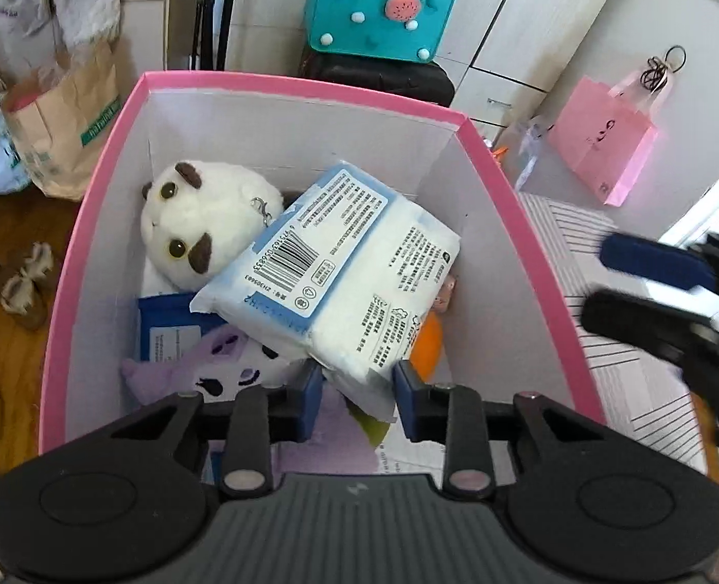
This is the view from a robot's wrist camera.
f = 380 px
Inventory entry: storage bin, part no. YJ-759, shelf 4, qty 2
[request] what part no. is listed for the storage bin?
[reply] The storage bin's part number is YJ-759.
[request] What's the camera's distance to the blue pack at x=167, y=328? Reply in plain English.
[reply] Its depth is about 192 millimetres.
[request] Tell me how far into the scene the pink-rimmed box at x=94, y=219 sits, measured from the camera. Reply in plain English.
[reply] I'd estimate 121 millimetres.
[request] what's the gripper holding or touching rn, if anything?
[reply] a white and blue plastic packet
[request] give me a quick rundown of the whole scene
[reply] A black gripper is reaching into a pink-rimmed box that holds plush toys and a white and blue packet with printed labels. Around the box are a brown paper bag and shoes on the left, white cabinets behind, and a pink bag hanging on the right wall.
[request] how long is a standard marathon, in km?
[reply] about 42.2 km
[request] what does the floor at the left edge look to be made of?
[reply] wood
